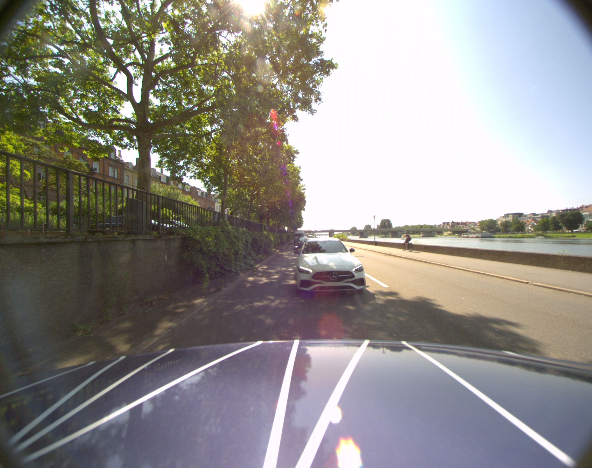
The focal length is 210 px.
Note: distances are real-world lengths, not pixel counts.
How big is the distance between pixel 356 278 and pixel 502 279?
5.80m

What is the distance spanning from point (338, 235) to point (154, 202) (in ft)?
177

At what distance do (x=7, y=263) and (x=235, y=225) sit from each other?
29.3 feet

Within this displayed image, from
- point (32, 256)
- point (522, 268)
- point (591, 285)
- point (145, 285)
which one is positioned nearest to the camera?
point (32, 256)

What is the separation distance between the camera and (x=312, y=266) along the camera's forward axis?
579cm

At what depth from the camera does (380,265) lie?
11.2 m

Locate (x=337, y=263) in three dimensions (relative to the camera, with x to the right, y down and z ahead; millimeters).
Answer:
(1122, 761, 5834)

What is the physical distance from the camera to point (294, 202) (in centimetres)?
3432

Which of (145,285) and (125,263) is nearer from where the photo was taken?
(125,263)

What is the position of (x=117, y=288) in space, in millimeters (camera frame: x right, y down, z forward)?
(-3276, 947, 3781)

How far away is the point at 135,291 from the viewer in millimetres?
4204

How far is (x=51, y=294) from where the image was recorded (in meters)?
2.80

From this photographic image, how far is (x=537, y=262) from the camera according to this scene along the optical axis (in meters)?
8.69

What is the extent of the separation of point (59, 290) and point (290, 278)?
6165 mm

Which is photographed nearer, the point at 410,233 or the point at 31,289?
the point at 31,289

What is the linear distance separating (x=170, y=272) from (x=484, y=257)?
47.7ft

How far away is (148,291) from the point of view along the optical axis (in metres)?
4.55

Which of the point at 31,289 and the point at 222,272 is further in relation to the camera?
the point at 222,272

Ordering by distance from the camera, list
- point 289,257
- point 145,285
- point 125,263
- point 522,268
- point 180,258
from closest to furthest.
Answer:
1. point 125,263
2. point 145,285
3. point 180,258
4. point 522,268
5. point 289,257

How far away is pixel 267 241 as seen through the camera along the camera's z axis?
17.4m

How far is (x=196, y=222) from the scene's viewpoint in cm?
710

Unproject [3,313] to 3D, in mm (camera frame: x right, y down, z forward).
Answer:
(-3307, 871, 2344)

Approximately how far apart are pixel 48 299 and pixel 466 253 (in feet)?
54.2
